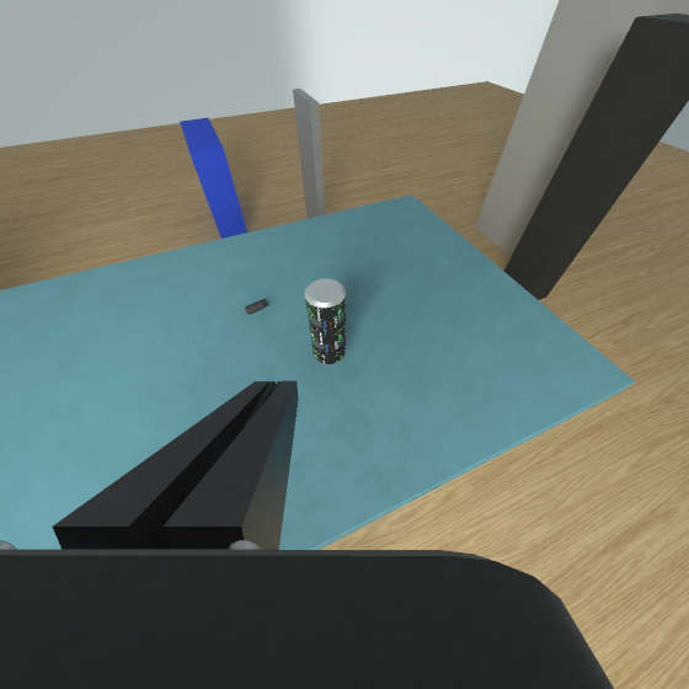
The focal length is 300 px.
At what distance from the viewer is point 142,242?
2.120 metres

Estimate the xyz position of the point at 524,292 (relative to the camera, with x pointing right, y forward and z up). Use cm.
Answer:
(34.4, 57.2, 10.0)

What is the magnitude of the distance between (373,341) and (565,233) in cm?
137.5

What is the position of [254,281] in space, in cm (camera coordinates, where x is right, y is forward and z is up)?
(-17.9, 59.4, 12.6)

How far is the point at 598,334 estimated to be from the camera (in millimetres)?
1600

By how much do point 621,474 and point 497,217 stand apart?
5.223 ft

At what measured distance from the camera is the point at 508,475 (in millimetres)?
1168

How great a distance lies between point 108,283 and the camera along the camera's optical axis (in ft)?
1.938

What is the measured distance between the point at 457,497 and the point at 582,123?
1.519 meters

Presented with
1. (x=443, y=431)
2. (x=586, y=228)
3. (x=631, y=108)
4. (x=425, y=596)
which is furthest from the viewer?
(x=586, y=228)

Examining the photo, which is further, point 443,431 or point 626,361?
point 626,361

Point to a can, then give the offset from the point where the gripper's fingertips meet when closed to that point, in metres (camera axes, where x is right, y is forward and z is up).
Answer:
[326,319], offset (0.005, 0.259, 0.051)

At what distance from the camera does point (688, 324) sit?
1640 mm

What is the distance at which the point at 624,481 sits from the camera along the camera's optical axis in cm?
115.3

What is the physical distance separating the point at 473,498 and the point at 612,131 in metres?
1.442

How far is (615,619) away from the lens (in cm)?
91.5

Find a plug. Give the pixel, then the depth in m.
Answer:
[256, 306], 0.533 m

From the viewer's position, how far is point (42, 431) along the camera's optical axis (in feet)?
1.338

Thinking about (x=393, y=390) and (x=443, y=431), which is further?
(x=393, y=390)
